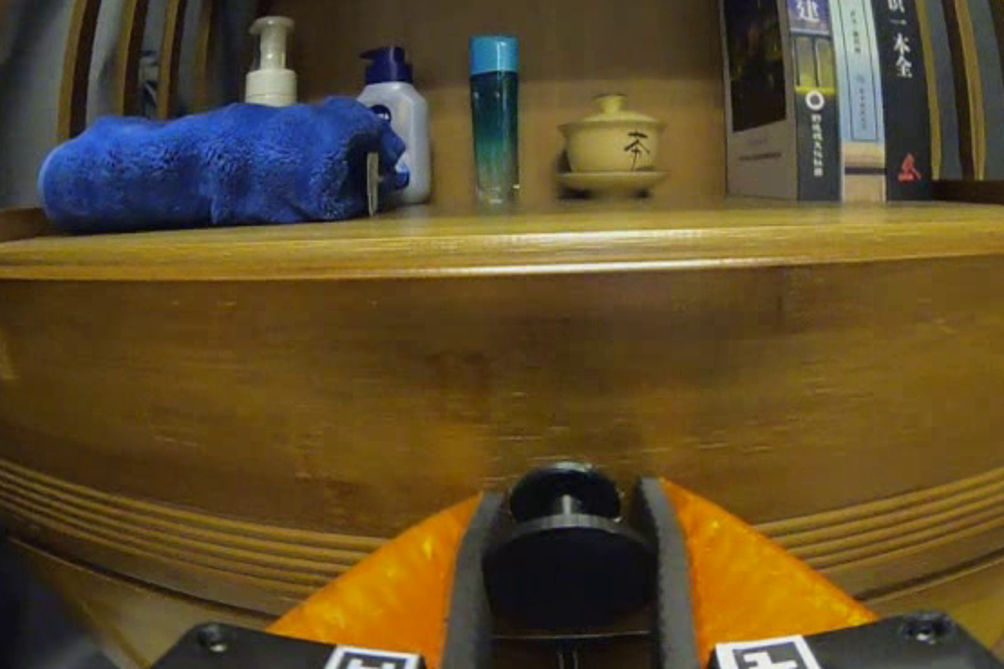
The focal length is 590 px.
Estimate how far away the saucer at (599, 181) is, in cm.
45.2
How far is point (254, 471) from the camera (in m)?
0.157
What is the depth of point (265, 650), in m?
0.066
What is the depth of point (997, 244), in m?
0.165
